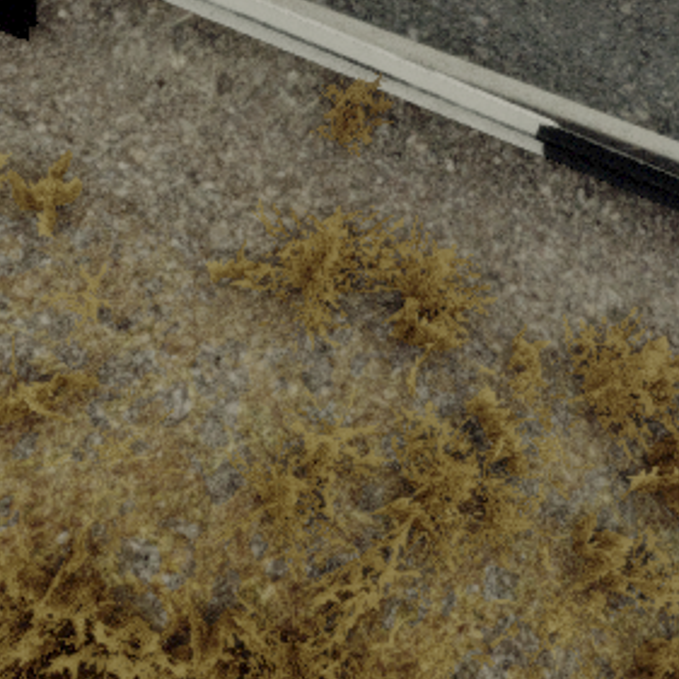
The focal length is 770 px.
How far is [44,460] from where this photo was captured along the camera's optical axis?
13.3 feet

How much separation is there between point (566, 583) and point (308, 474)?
1.53 m

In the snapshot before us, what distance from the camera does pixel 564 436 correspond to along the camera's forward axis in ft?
15.3

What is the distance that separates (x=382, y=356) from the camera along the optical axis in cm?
457

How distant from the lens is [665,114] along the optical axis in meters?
5.49

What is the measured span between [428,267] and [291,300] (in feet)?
2.72

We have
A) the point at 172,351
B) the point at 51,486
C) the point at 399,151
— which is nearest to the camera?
the point at 51,486

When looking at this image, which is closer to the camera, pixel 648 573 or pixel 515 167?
pixel 648 573

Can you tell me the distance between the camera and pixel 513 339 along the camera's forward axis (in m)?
4.76

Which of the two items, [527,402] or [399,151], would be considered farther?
[399,151]

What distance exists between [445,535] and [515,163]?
2.49 meters

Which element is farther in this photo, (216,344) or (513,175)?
(513,175)

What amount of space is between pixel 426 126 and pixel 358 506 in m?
2.51

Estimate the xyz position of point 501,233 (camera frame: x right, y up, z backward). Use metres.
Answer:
(1.09, 0.72, -5.02)

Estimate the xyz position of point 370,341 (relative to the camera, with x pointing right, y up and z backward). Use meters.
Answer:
(0.20, 0.02, -4.58)

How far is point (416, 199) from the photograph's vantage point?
4956 millimetres

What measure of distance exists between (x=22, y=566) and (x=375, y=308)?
2.14 meters

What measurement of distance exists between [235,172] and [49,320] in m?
1.34

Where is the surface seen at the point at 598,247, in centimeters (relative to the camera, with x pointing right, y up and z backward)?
(180, 65, -516)

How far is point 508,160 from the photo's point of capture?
520cm

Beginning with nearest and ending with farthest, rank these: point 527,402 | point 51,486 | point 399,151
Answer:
point 51,486 < point 527,402 < point 399,151

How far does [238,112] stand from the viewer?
487cm

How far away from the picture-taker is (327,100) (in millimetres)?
5025
